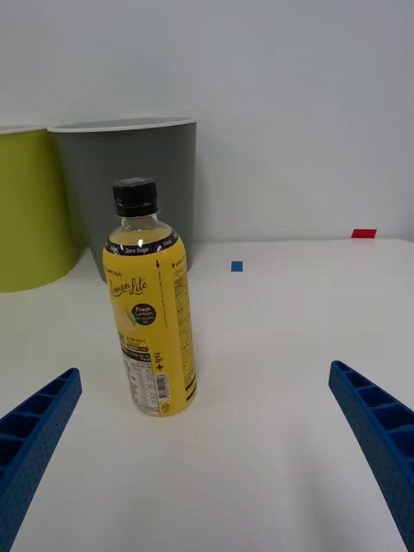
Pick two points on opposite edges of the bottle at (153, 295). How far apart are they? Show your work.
Real size ~ 5.8 cm
Edges: (111, 301), (187, 292)
Size in the image = sqrt((187 - 111)**2 + (301 - 292)**2) = 77 px
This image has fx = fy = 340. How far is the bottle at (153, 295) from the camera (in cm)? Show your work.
Depth = focal length * real size / size in the image = 340 * 5.8 / 77 = 25.6 cm
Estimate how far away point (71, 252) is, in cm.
57.7
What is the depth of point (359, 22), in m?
0.485
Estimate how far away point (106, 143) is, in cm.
39.4
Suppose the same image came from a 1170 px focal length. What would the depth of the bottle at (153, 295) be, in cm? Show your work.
Depth = focal length * real size / size in the image = 1170 * 5.8 / 77 = 88.1 cm
